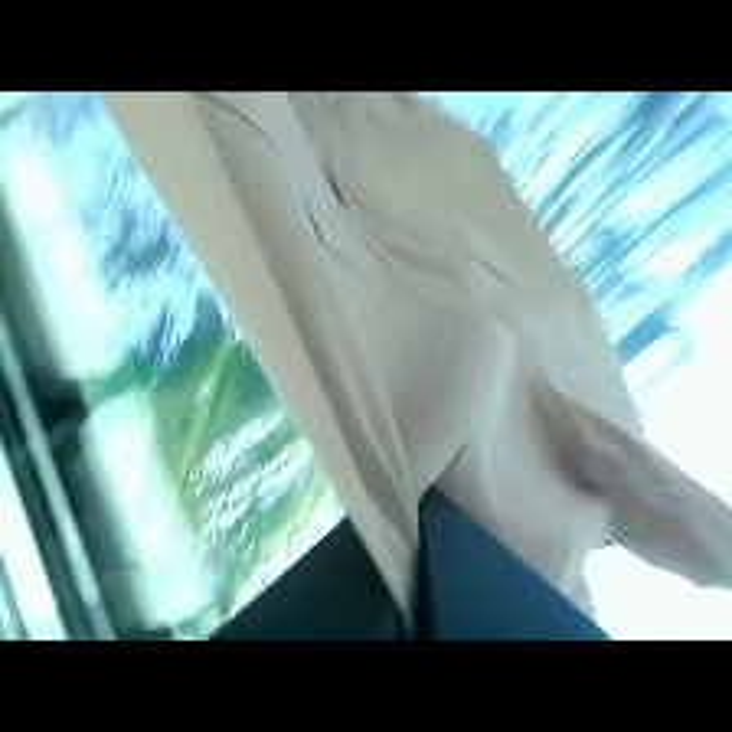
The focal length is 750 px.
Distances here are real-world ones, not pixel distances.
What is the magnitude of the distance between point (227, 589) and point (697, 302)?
0.374 meters

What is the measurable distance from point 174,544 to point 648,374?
1.131ft

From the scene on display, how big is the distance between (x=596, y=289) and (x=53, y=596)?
0.439 metres

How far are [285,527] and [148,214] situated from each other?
263 millimetres

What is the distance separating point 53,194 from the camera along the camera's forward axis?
59.3cm

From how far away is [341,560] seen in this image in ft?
0.402

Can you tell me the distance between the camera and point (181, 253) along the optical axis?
567mm

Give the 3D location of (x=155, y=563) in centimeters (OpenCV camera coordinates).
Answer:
(-11.6, 11.1, 53.1)

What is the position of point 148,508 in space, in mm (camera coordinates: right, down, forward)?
(-122, 73, 539)

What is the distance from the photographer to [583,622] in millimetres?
103

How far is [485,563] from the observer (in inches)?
4.75

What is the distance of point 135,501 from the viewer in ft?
1.777

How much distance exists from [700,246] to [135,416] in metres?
0.413

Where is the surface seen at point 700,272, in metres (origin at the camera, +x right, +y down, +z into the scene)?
(0.258, -0.091, 0.507)

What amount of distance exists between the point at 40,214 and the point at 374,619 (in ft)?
1.859

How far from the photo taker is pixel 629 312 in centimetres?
50.9

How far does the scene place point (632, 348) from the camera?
19.85 inches

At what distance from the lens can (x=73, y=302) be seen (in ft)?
1.884
